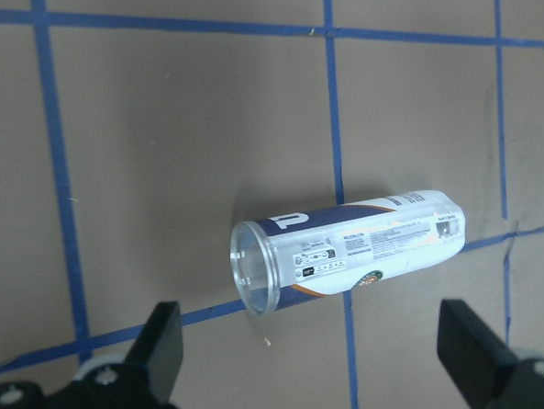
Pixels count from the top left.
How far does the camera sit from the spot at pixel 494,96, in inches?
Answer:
About 20.4 in.
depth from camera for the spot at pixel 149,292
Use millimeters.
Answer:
Approximately 349 mm.
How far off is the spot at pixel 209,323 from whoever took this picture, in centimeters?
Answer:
37.2 cm, roughly.
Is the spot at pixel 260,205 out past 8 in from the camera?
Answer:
Yep
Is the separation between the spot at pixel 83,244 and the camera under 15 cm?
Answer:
Nope
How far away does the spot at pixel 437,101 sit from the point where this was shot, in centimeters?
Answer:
The camera is 47.7 cm from the spot at pixel 437,101.
